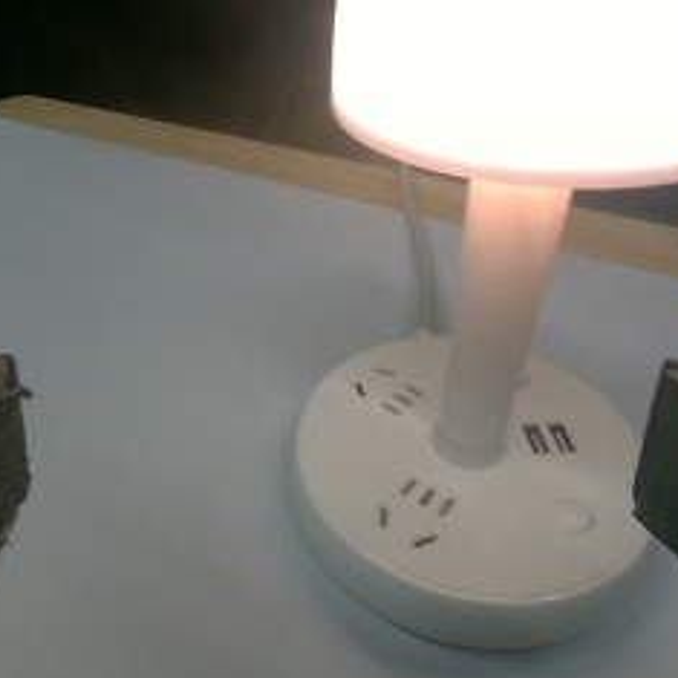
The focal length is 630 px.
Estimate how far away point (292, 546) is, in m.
0.217
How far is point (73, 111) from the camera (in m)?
0.612
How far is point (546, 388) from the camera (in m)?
0.229
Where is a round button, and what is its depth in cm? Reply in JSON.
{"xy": [572, 514], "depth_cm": 18.7}
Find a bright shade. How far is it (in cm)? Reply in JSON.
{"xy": [546, 93], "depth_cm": 10.9}
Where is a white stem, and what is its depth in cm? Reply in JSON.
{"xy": [514, 212], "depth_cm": 14.6}
